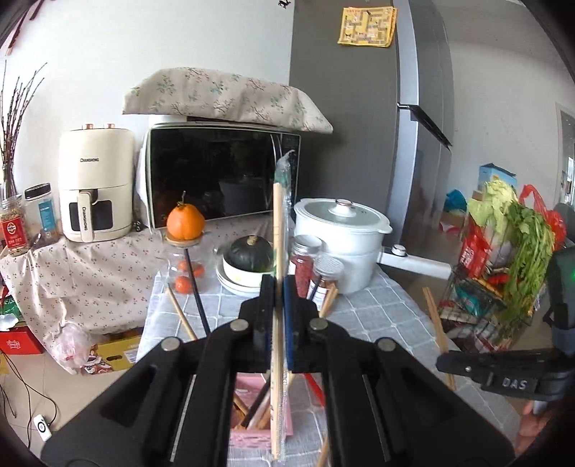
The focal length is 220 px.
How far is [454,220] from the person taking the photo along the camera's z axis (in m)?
1.924

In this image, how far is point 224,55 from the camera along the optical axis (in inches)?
26.63

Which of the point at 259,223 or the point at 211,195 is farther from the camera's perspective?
the point at 259,223

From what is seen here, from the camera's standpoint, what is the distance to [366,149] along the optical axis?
655mm

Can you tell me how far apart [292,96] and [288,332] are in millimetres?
635

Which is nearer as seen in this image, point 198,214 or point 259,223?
point 198,214

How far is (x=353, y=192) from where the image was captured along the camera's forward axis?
73.1 cm

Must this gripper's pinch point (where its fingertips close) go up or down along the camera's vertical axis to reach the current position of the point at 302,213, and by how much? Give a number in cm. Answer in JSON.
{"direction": "up", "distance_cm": 6.3}

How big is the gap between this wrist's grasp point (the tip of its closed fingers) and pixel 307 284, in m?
0.309

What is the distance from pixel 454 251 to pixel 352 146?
1678 mm

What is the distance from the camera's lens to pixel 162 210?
0.470 metres

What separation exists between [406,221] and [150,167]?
71.3 cm

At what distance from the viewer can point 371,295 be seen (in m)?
0.485

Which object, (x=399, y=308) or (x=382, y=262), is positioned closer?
(x=399, y=308)

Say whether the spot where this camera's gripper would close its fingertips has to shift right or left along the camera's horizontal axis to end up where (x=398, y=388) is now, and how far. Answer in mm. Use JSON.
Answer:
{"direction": "right", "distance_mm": 32}

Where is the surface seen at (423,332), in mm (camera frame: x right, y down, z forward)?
(307, 225, 352)

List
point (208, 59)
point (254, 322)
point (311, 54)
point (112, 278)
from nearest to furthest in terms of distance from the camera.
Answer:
point (254, 322), point (112, 278), point (208, 59), point (311, 54)

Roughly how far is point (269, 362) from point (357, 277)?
0.441 meters

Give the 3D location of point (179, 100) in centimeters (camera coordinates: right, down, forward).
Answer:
(-20.7, -26.5, 37.9)

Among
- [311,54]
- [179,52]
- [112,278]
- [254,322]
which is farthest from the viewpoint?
[311,54]

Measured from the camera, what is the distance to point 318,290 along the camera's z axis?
0.390 meters

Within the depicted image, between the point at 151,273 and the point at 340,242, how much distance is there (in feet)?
1.621

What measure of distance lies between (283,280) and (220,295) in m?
0.388

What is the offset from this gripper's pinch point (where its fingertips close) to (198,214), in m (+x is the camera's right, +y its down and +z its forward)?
(-0.158, -0.058, 0.293)

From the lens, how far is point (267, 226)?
0.721m

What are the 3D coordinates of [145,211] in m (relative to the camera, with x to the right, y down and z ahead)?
(-0.350, -0.038, 0.512)

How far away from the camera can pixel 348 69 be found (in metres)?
0.623
